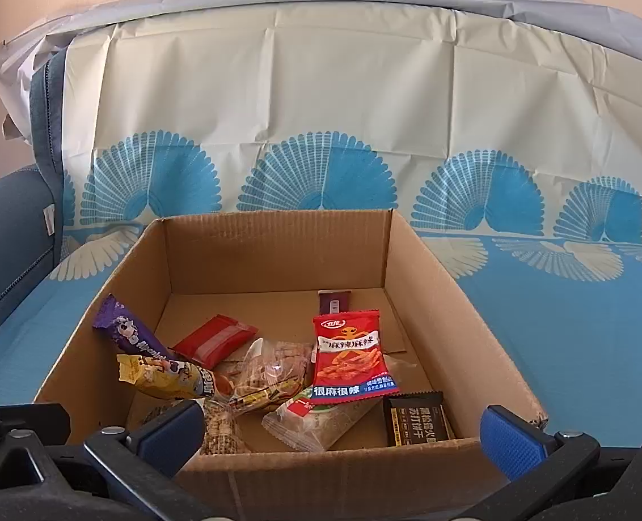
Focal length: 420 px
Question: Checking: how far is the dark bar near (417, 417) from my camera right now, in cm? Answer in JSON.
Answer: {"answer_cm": 29.2}

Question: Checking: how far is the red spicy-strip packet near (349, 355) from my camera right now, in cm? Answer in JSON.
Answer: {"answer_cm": 33.9}

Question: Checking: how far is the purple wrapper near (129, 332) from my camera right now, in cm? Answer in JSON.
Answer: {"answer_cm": 29.8}

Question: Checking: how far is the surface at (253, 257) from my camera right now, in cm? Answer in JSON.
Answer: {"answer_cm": 49.1}

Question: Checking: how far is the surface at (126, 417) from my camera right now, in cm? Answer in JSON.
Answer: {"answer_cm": 31.3}

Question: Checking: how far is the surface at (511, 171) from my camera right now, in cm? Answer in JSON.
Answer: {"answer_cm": 72.3}

